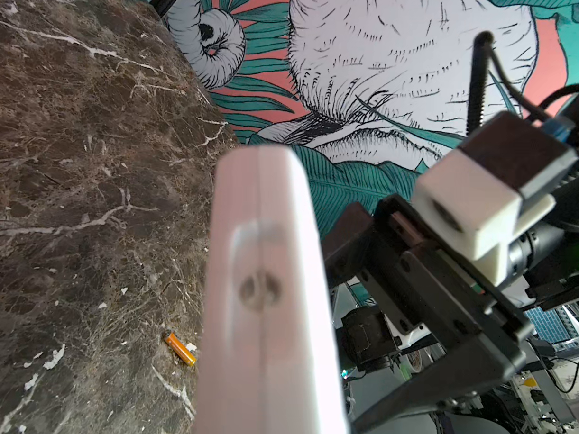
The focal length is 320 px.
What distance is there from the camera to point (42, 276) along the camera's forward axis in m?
0.278

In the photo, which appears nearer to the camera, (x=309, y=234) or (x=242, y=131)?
(x=309, y=234)

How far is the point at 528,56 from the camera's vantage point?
618 millimetres

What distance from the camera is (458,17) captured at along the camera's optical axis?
0.627 meters

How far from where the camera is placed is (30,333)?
0.830 feet

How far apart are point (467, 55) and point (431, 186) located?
0.652 m

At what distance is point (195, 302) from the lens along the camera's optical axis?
1.353 feet

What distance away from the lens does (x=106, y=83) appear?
18.02 inches

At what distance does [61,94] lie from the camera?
0.382 meters

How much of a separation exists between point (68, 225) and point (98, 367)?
133 mm

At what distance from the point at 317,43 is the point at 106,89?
0.458 meters

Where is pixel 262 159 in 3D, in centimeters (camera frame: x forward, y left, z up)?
(7.9, 0.7, 1.3)

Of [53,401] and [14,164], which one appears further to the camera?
[14,164]

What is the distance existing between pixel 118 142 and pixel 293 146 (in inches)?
17.56

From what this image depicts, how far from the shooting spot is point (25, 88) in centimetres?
34.3

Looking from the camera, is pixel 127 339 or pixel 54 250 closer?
pixel 54 250

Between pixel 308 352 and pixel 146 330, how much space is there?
333mm

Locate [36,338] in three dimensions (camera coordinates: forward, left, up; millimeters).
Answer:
(256, 206, -92)

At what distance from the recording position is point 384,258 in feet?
0.716

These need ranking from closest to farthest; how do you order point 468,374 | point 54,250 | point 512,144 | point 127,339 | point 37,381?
point 512,144, point 468,374, point 37,381, point 54,250, point 127,339

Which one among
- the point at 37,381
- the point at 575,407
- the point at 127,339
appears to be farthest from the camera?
the point at 575,407

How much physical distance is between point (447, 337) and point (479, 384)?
0.034 m

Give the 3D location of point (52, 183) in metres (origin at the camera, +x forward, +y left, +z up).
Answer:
(0.322, 0.247, 0.033)
